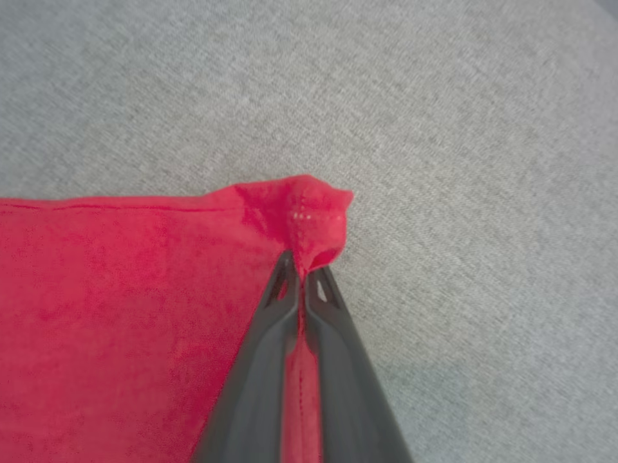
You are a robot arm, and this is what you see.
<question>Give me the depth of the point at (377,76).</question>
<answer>131 mm</answer>
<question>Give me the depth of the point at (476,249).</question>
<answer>134 mm</answer>
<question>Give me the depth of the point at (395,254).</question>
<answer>128 mm</answer>
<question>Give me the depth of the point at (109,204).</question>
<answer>109 mm</answer>
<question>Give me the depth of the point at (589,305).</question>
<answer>143 mm</answer>
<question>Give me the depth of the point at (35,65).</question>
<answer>110 mm</answer>
